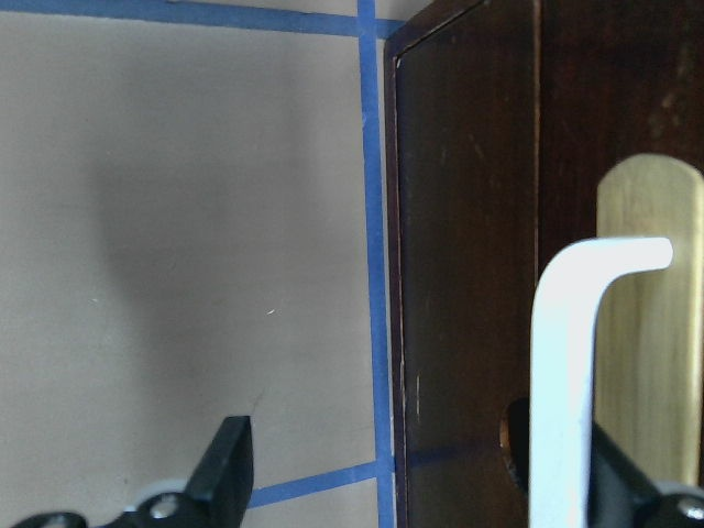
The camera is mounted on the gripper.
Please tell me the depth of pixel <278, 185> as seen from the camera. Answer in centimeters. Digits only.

25.5

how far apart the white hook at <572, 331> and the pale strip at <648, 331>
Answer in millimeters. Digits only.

29

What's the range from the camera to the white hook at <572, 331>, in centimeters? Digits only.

11.1

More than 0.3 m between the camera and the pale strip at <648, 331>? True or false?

False.

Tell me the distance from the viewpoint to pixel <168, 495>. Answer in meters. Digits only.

0.106

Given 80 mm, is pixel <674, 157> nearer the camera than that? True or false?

False.

